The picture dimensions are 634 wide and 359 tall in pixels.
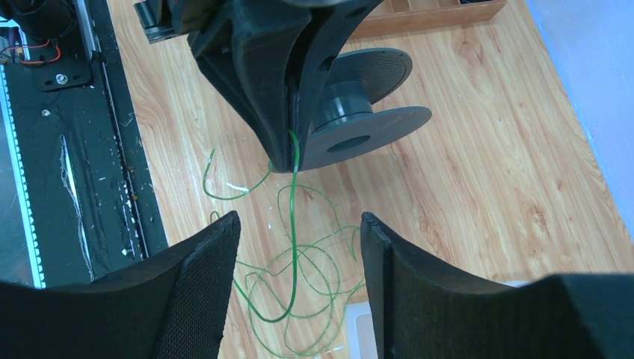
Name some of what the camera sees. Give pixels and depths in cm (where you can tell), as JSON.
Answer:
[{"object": "dark grey spool", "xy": [359, 120], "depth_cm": 30.3}, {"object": "held strand", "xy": [295, 194]}]

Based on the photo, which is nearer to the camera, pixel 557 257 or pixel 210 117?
pixel 210 117

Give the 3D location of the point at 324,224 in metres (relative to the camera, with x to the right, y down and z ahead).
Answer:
(0.016, 0.069, 0.469)

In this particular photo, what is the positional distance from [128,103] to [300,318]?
0.39 metres

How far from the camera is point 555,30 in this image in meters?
0.56

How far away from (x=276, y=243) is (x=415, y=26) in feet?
1.37

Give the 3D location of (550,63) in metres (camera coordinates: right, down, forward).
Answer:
(0.427, -0.205, 0.574)

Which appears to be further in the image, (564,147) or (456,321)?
(564,147)

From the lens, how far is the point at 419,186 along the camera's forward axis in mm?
499

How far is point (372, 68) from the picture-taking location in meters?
0.34

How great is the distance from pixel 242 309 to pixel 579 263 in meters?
0.53

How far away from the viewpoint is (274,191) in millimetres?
467

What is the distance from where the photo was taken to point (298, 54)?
0.12m

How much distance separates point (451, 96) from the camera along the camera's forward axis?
21.08 inches

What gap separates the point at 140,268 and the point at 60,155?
1.515ft

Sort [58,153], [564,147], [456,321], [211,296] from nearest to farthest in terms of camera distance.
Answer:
[456,321] → [211,296] → [58,153] → [564,147]

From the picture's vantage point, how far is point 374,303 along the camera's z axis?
4.52 inches

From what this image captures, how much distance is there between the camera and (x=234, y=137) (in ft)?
1.55
